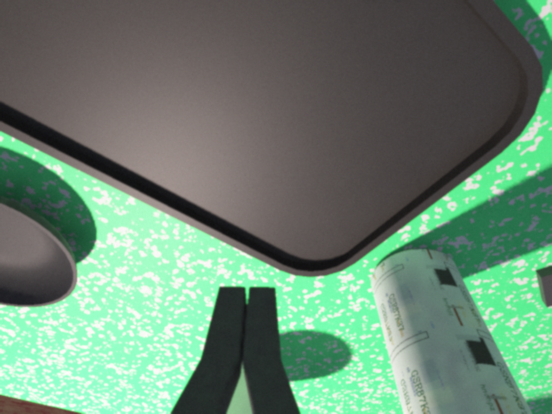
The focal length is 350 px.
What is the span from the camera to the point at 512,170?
21.9 centimetres

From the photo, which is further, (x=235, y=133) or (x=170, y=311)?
(x=170, y=311)

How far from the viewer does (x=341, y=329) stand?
33.6 cm

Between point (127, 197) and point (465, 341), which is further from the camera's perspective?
point (127, 197)

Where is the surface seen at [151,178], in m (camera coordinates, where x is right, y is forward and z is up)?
(-0.080, 0.223, 0.018)

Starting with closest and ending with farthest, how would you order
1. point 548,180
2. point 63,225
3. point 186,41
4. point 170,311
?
point 186,41
point 548,180
point 63,225
point 170,311

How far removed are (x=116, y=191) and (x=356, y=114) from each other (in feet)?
0.535

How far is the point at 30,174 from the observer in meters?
0.225

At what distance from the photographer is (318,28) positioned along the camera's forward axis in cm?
16.6

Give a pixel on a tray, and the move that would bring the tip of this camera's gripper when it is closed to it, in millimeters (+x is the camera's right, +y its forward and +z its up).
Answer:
(271, 110), offset (8, 67, 86)

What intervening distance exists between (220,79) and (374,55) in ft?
0.262

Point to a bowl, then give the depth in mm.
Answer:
(33,259), 271 mm

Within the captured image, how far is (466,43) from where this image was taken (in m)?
0.170

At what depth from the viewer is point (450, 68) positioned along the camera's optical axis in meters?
0.177

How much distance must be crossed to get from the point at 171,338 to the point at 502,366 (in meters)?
0.284

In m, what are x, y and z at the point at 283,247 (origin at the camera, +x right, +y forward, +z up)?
(0.006, 0.261, -0.031)

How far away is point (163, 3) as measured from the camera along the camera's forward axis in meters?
0.160

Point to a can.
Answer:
(440, 339)

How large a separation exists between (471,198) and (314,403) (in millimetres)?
343

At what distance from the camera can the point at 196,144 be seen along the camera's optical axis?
207mm
